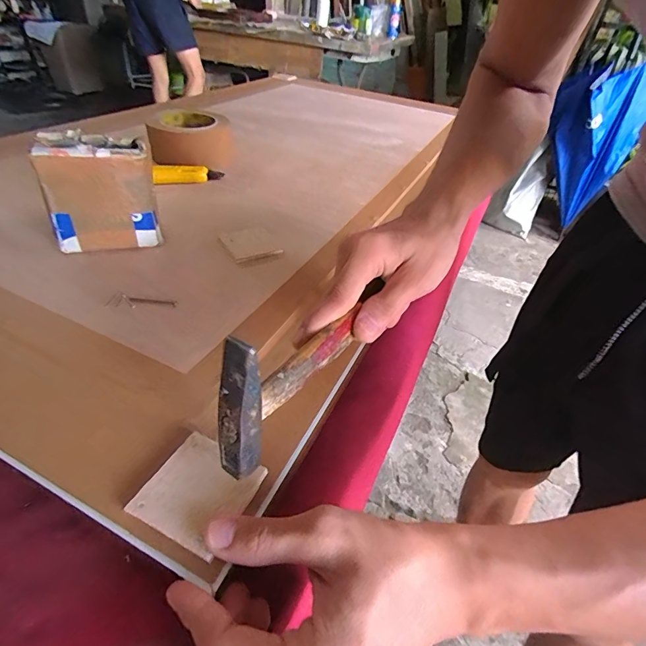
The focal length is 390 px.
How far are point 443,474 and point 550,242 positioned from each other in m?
1.60

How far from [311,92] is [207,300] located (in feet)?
2.75

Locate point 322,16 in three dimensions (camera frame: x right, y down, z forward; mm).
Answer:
(-6, -1837, 2312)

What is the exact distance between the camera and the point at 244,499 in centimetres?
20.2

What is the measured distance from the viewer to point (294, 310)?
1.060 feet

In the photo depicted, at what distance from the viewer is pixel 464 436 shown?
1.15m

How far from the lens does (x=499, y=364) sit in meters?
0.51

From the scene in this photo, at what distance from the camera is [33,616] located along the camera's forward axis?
0.18 m

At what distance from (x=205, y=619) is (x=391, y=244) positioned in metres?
0.21

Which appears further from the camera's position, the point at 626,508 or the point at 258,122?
the point at 258,122

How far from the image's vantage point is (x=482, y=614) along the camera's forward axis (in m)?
0.17

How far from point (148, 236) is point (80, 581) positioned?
27.9cm

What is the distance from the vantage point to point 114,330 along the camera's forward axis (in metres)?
0.29

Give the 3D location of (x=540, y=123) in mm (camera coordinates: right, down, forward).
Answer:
(201, -184, 356)

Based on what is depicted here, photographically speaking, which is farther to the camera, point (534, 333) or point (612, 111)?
point (612, 111)

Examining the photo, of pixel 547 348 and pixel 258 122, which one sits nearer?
pixel 547 348

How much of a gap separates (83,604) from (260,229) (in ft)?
1.10

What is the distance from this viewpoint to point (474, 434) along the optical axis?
1.15 m

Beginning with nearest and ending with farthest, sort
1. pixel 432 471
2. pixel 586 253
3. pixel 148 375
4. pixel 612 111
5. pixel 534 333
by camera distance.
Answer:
1. pixel 148 375
2. pixel 586 253
3. pixel 534 333
4. pixel 432 471
5. pixel 612 111

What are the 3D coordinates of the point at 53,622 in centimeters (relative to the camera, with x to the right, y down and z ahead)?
(-12.5, 13.9, 17.9)

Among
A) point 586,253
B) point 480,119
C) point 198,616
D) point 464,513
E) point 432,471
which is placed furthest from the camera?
point 432,471

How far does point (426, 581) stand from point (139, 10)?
9.131 feet

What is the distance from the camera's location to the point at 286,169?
56.2 centimetres
